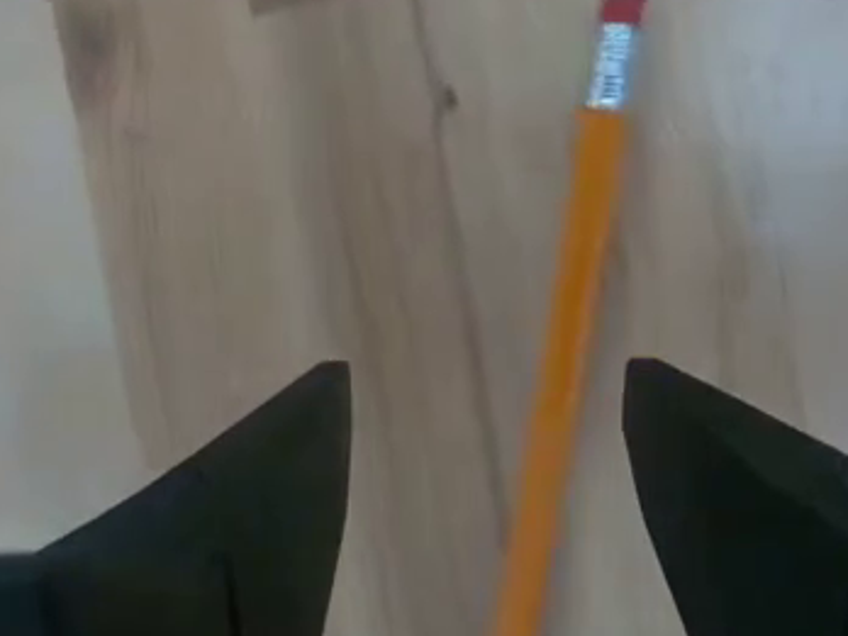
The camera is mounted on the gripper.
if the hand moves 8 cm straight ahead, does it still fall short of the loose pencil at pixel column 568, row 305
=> No
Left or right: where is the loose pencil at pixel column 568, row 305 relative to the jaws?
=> Right
